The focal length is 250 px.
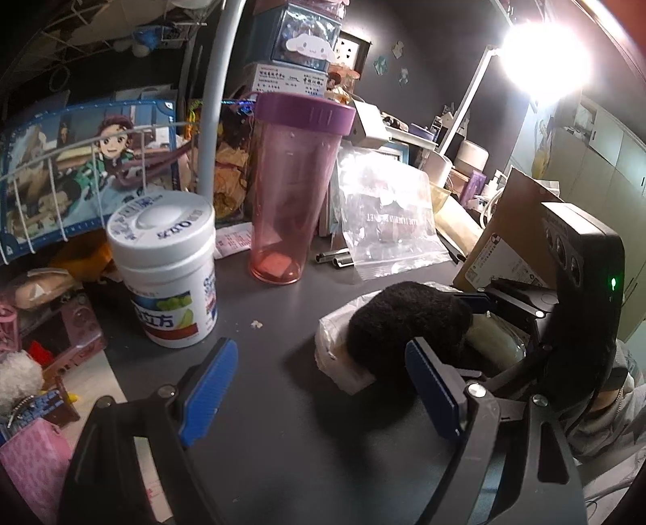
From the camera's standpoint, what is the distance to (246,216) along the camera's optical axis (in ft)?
0.992

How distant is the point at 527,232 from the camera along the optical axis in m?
0.197

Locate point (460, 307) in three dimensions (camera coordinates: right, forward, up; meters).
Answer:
(0.101, 0.159, -0.026)

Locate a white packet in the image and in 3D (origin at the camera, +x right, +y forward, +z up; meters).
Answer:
(335, 355), at (0.010, 0.165, -0.058)

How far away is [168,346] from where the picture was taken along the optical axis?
15.2cm

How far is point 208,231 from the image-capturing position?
0.430ft

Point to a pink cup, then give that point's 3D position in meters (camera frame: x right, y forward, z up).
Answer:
[291,194], at (-0.023, 0.179, 0.059)

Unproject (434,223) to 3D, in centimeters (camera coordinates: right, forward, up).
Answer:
(19.8, 39.8, 8.7)

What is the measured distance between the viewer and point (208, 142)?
0.137m

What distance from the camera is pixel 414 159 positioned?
0.406m

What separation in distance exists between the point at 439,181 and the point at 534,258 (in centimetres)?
34.1

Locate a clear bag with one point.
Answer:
(388, 218)

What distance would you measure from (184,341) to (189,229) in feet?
0.280

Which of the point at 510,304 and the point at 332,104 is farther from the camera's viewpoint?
the point at 510,304

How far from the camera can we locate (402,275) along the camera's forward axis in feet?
0.990

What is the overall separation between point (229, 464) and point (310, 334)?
0.121 metres

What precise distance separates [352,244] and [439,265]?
165 millimetres

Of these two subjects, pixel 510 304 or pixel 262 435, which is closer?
pixel 262 435

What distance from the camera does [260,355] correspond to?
0.572ft

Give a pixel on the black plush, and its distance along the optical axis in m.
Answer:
(404, 323), 0.153 m

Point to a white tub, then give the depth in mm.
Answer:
(170, 275), 115 mm

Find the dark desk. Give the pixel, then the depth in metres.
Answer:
(283, 444), 0.127 metres

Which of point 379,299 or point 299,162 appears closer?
point 299,162
